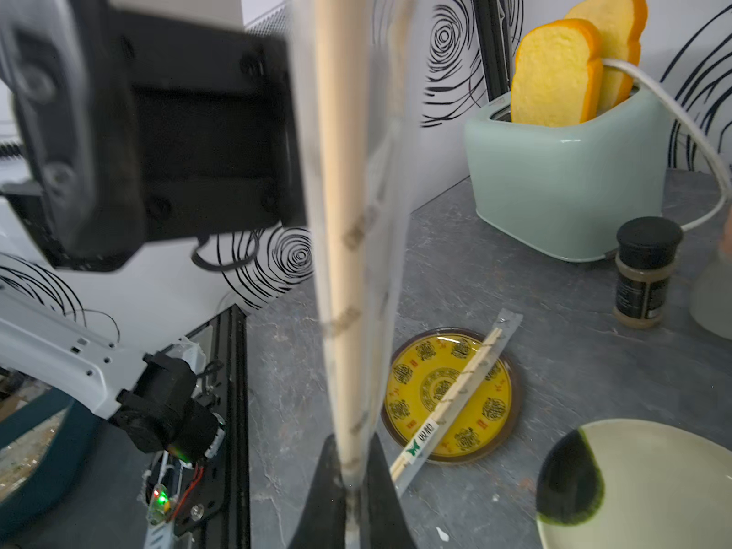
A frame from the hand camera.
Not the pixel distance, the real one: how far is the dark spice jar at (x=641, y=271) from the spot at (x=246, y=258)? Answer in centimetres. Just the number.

62.7

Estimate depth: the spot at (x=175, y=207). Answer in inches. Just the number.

4.1

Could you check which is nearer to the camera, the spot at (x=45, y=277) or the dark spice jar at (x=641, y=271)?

dark spice jar at (x=641, y=271)

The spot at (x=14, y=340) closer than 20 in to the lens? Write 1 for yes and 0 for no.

1

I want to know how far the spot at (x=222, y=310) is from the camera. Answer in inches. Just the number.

27.1

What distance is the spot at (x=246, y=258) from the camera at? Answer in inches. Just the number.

25.8

